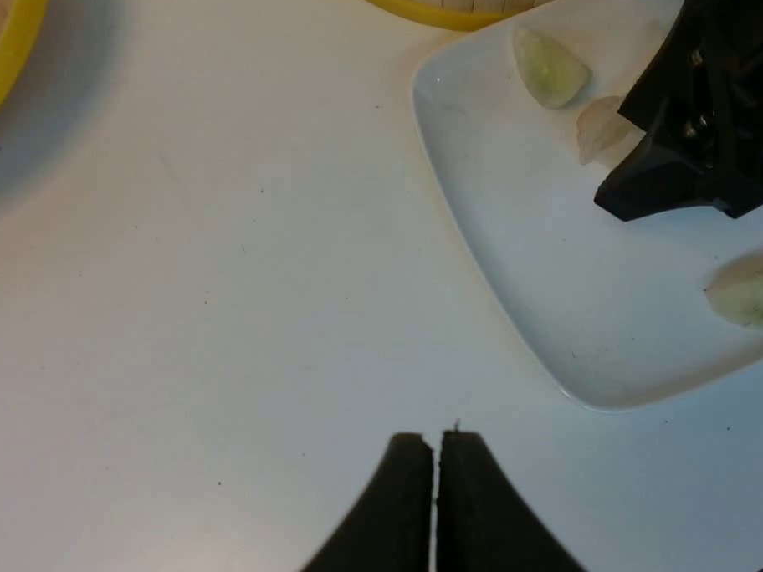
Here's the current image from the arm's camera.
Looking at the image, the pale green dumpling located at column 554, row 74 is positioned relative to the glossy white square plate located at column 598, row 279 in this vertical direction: up.
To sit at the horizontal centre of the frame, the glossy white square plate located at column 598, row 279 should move left.
